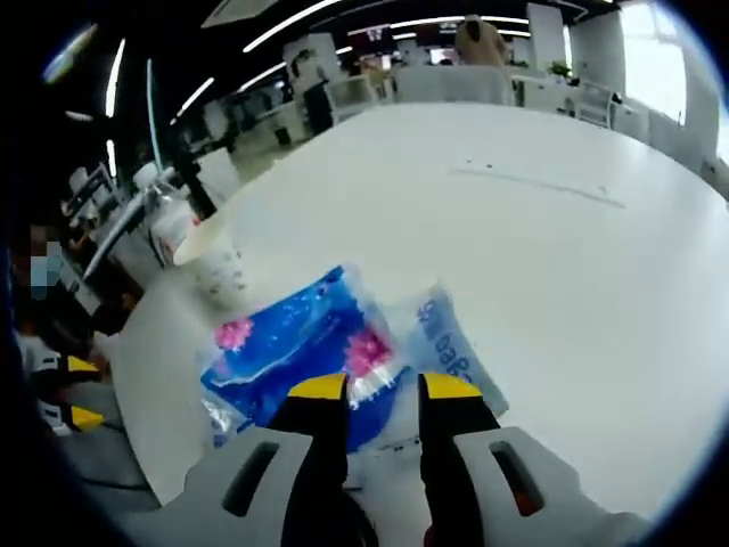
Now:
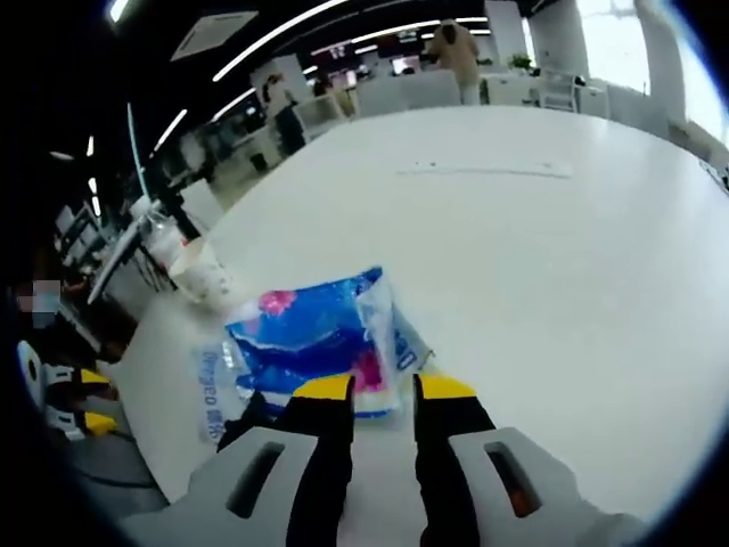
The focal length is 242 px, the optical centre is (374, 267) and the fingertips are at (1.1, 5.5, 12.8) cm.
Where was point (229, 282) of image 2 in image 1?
[246, 274]
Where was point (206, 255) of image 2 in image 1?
[221, 243]
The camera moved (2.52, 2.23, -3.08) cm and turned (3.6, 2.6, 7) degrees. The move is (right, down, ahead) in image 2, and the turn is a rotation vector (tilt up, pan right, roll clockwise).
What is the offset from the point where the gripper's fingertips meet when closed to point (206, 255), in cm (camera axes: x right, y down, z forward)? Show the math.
Same point in image 1: (221, 243)
Lens distortion: too large to triangulate
Depth by eye ≈ 22.0 cm
Right of the camera ≈ -18.5 cm
Down from the camera ≈ -1.3 cm
From the fingertips = (right, down, depth) − fingertips = (-18.5, -1.3, 22.0) − (1.1, 5.5, 12.8) = (-19.6, -6.8, 9.2) cm
Between the fingers? no
